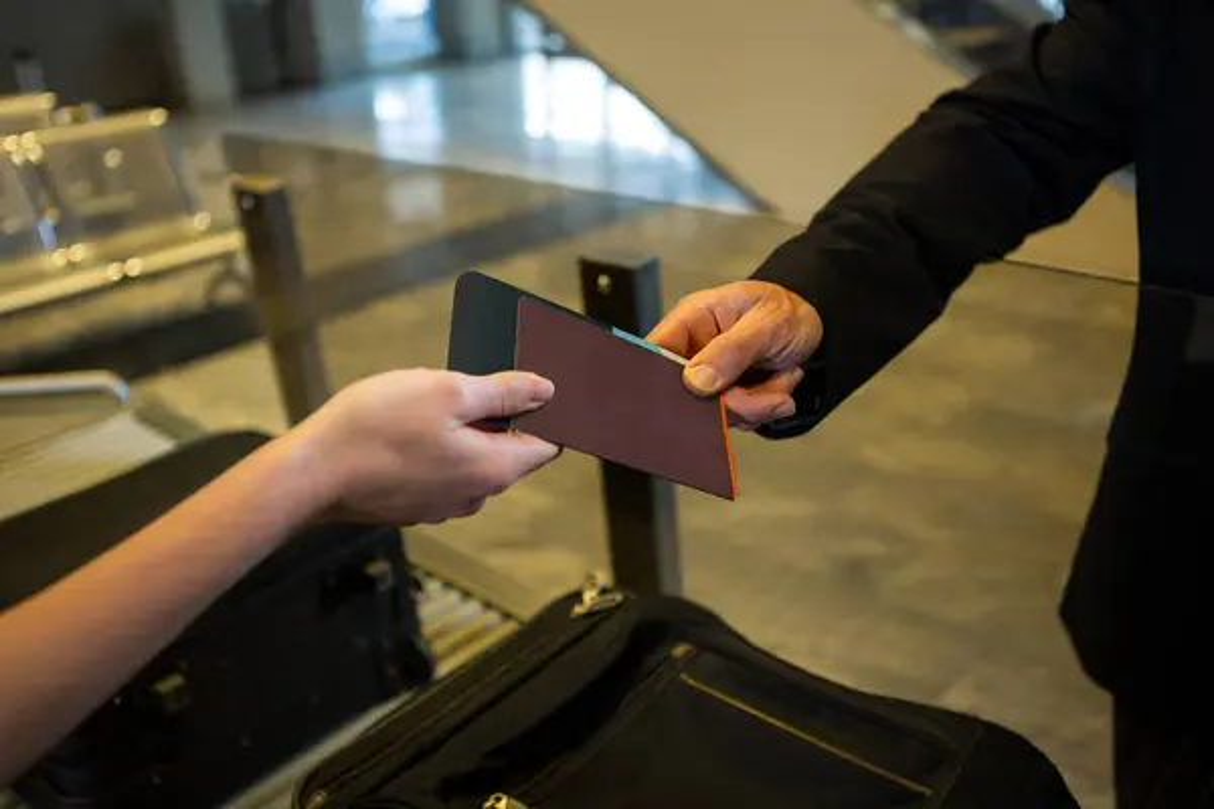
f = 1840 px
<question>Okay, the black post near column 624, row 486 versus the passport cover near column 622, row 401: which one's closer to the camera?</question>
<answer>The passport cover.</answer>
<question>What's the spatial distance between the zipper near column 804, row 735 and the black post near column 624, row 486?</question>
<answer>About 40.4 centimetres.</answer>
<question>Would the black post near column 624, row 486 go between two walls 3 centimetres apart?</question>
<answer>Nope.</answer>
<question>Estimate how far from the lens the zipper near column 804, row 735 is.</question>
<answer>About 104.3 centimetres.</answer>
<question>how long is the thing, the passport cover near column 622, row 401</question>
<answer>About 13.2 centimetres.</answer>
